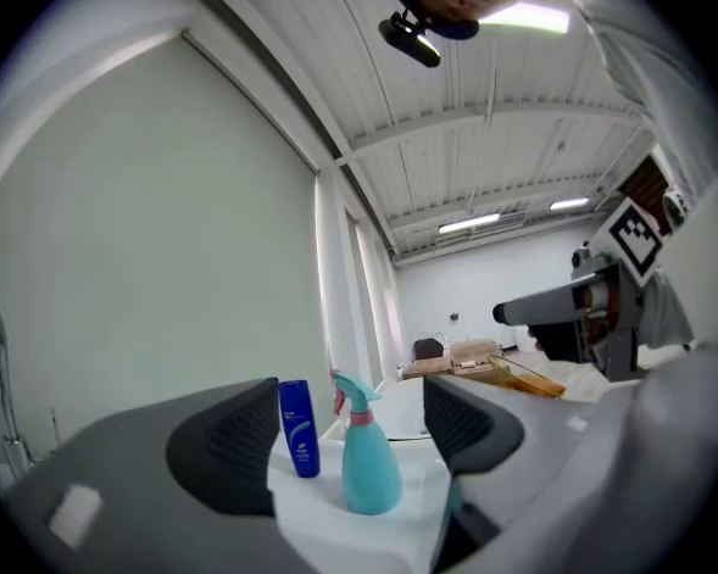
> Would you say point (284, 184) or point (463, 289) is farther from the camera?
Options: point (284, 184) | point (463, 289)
point (463, 289)
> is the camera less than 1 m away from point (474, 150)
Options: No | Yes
No
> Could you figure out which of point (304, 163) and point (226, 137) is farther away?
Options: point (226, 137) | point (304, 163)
point (304, 163)
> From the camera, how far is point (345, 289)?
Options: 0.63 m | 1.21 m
1.21 m
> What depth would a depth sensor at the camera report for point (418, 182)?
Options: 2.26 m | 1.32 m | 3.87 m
2.26 m
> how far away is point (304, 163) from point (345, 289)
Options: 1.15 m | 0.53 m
1.15 m
